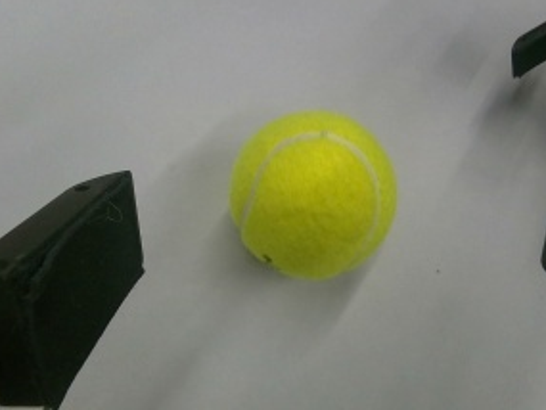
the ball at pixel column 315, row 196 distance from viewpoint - 13.5cm
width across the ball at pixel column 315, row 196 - 6.2cm
